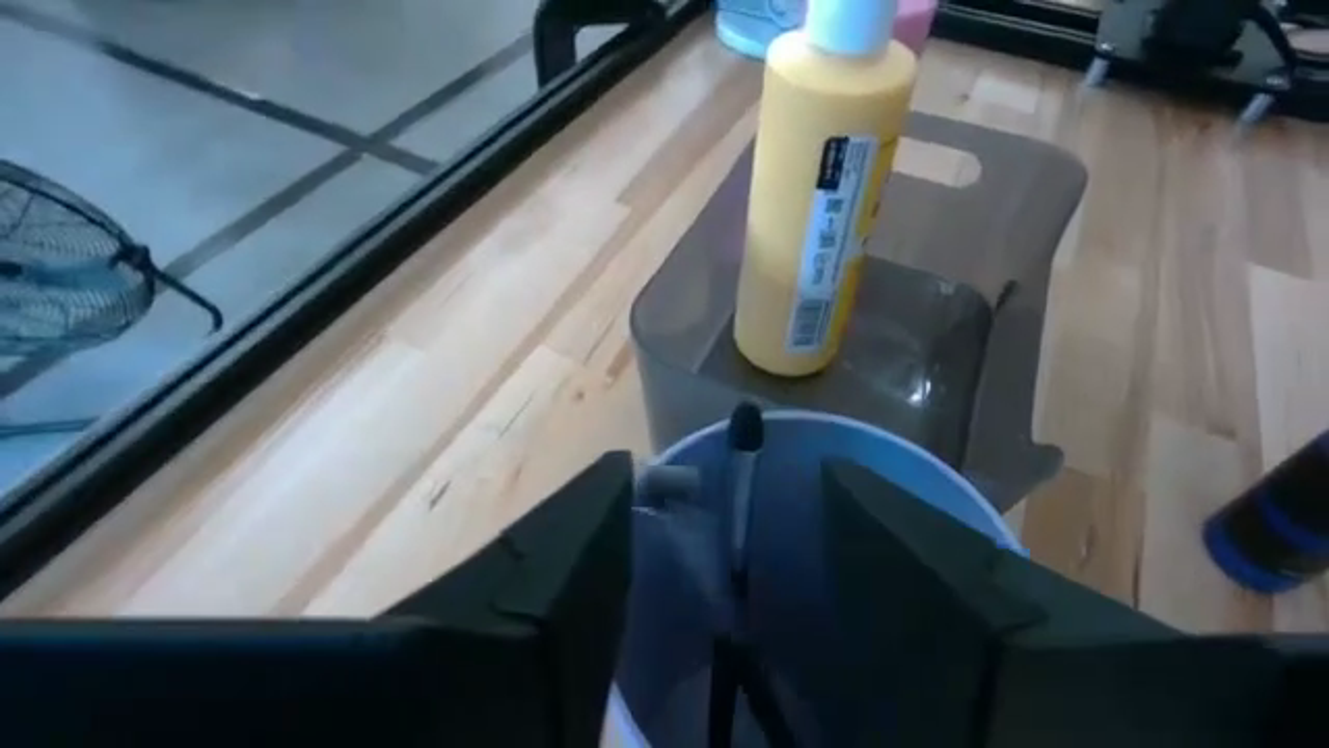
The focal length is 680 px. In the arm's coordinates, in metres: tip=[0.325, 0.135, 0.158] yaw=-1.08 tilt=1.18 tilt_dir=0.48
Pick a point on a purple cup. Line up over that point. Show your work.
Purple cup: at (794, 512)
Where the gripper would land: (709, 649)
Gap right in the image ≈ 0.018 m
Gap up in the image ≈ 0.022 m
Image right, in the arm's axes = (cos(yaw), sin(yaw)) = (cos(-1.08), sin(-1.08)) = (0.471, -0.882)
Image up, in the arm's axes = (-sin(yaw), cos(yaw)) = (0.882, 0.471)
Move = gap right × image right + gap up × image up = 0.018 × (0.471, -0.882) + 0.022 × (0.882, 0.471) = (0.028, -0.006) m
New position = tip + move = (0.325, 0.135) + (0.028, -0.006) = (0.353, 0.129) m
Distance to move = √(0.028² + (-0.006)²) = 0.029 m
Lined up before the move (within 0.02 m)? 0.029 ≥ 0.02, so no
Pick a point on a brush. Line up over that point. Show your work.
Brush: at (740, 543)
Where the gripper would land: (709, 649)
Gap right in the image ≈ 0.007 m
Gap up in the image ≈ 0.015 m
Image right, in the arm's axes = (cos(yaw), sin(yaw)) = (cos(-1.08), sin(-1.08)) = (0.471, -0.882)
Image up, in the arm's axes = (-sin(yaw), cos(yaw)) = (0.882, 0.471)
Move = gap right × image right + gap up × image up = 0.007 × (0.471, -0.882) + 0.015 × (0.882, 0.471) = (0.017, 0.001) m
New position = tip + move = (0.325, 0.135) + (0.017, 0.001) = (0.342, 0.136) m
Distance to move = √(0.017² + 0.001²) = 0.017 m
Lined up before the move (within 0.02 m)? 0.017 < 0.02, so yes
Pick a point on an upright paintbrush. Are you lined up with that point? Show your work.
Upright paintbrush: at (742, 468)
Where the gripper would land: (709, 649)
Gap right in the image ≈ 0.005 m
Gap up in the image ≈ 0.021 m
Image right, in the arm's axes = (cos(yaw), sin(yaw)) = (cos(-1.08), sin(-1.08)) = (0.471, -0.882)
Image up, in the arm's axes = (-sin(yaw), cos(yaw)) = (0.882, 0.471)
Move = gap right × image right + gap up × image up = 0.005 × (0.471, -0.882) + 0.021 × (0.882, 0.471) = (0.021, 0.005) m
New position = tip + move = (0.325, 0.135) + (0.021, 0.005) = (0.346, 0.140) m
Distance to move = √(0.021² + 0.005²) = 0.022 m
Lined up (within 0.02 m)? 0.022 ≥ 0.02, so no
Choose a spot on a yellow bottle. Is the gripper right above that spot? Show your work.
Yellow bottle: at (825, 198)
Where the gripper would land: (709, 649)
Gap right in the image ≈ 0.045 m
Gap up in the image ≈ 0.146 m
Image right, in the arm's axes = (cos(yaw), sin(yaw)) = (cos(-1.08), sin(-1.08)) = (0.471, -0.882)
Image up, in the arm's axes = (-sin(yaw), cos(yaw)) = (0.882, 0.471)
Move = gap right × image right + gap up × image up = 0.045 × (0.471, -0.882) + 0.146 × (0.882, 0.471) = (0.150, 0.029) m
New position = tip + move = (0.325, 0.135) + (0.150, 0.029) = (0.475, 0.164) m
Distance to move = √(0.150² + 0.029²) = 0.153 m
Lined up (within 0.02 m)? 0.153 ≥ 0.02, so no
